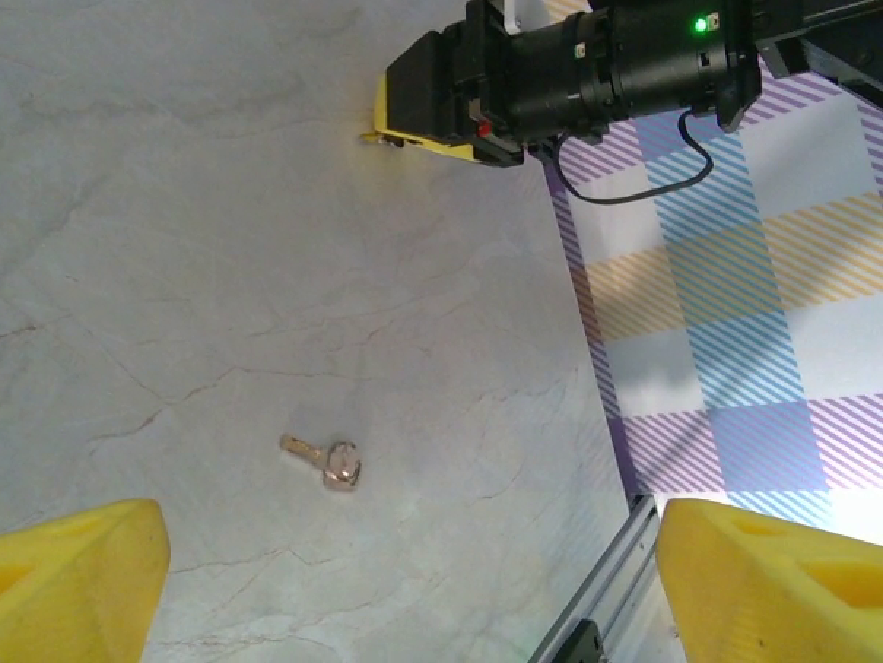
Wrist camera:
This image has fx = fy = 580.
In the photo, the small key is found to the left of the gripper.
For the fingertips to be even with the small key, the arm must advance 16.3 cm.
